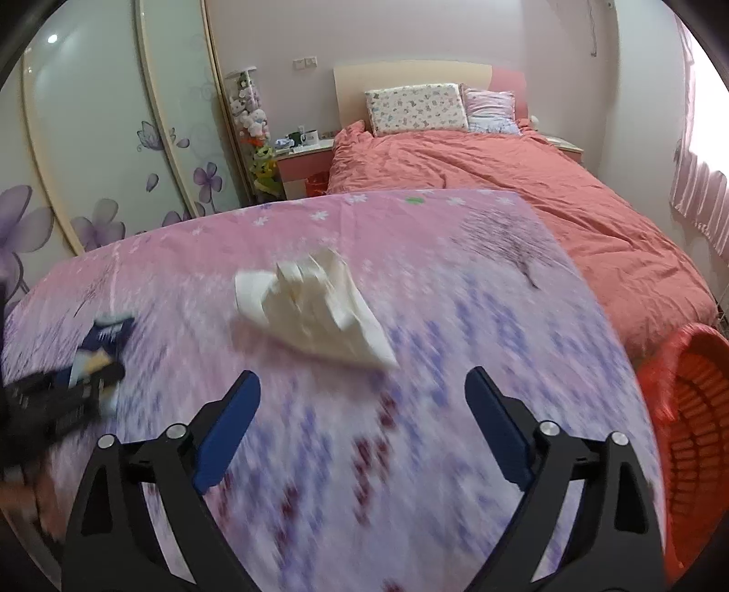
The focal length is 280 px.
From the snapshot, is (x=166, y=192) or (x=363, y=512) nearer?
(x=363, y=512)

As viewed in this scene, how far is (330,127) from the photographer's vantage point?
1.864m

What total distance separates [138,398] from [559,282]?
13.89 inches

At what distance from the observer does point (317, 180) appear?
1.785 metres

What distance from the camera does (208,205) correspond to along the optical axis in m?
1.585

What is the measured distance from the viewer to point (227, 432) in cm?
7.9

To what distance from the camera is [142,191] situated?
992mm

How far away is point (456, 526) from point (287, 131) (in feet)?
7.664

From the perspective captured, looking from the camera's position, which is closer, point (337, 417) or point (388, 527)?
point (388, 527)

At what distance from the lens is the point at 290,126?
72.22 inches

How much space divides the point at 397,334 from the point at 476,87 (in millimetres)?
2229

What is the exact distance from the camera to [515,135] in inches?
60.19

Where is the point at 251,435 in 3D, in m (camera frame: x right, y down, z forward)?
(-0.064, 0.079, 0.137)

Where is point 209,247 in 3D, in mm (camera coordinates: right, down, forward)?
(-186, -60, 301)

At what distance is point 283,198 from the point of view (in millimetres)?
2061

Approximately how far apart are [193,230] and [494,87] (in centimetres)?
225.5

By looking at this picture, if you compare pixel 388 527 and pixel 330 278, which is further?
pixel 330 278
